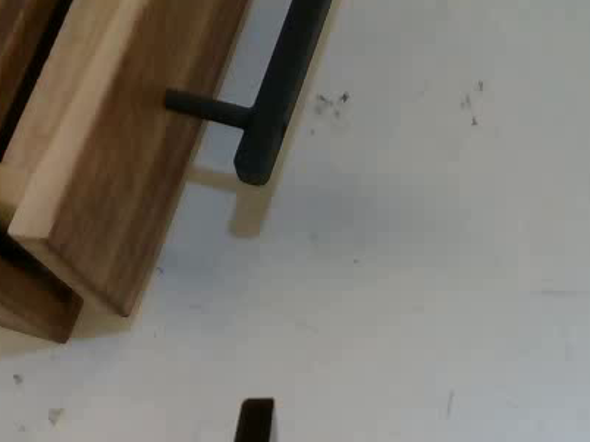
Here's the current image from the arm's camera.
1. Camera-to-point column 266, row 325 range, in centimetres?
42.9 cm
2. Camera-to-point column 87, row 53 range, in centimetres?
36.0 cm
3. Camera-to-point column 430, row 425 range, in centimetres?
40.1 cm
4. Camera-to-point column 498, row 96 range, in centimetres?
46.0 cm
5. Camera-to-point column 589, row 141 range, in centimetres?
44.4 cm
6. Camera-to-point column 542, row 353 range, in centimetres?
40.7 cm
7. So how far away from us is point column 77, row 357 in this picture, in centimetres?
43.6 cm
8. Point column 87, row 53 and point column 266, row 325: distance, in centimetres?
15.3 cm
